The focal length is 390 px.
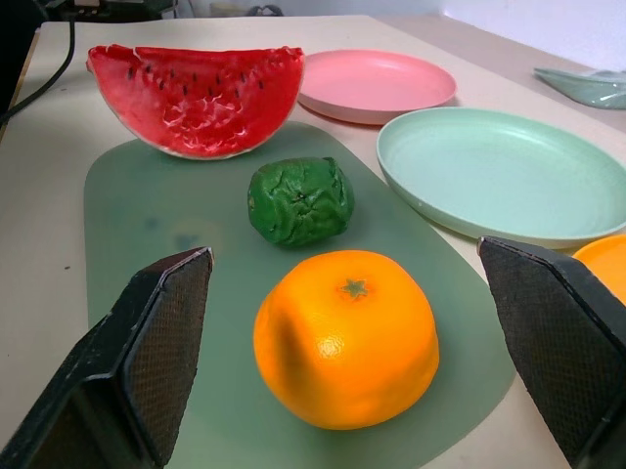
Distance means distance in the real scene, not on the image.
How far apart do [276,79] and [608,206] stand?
0.889ft

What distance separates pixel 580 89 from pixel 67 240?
1.994 ft

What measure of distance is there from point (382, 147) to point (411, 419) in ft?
0.769

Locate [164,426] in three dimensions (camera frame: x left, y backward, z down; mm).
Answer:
(26, -69, 35)

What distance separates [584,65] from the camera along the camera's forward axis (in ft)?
2.001

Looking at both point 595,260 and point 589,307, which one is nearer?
point 589,307

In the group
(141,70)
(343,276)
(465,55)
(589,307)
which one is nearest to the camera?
(589,307)

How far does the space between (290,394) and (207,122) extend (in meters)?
0.232

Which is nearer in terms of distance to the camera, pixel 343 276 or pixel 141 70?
pixel 343 276

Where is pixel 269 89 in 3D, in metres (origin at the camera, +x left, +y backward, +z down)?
(0.031, -0.308, -0.116)

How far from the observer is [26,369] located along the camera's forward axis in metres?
0.176

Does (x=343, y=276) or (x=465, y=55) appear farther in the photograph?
(x=465, y=55)

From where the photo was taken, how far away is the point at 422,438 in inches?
6.07

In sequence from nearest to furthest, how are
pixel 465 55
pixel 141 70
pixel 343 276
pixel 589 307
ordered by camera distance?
1. pixel 589 307
2. pixel 343 276
3. pixel 141 70
4. pixel 465 55

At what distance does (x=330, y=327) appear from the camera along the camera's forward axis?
136 millimetres

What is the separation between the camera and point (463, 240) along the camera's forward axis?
26.1 centimetres

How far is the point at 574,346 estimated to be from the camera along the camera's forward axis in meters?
0.066

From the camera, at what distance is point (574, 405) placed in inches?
2.60

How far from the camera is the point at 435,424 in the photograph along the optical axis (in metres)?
0.159

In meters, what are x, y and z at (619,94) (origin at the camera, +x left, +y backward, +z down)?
(-0.403, -0.493, -0.181)

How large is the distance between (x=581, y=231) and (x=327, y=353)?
23.2 centimetres

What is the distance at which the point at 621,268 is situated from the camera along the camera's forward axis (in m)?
0.227

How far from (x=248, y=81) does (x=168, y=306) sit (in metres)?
0.267
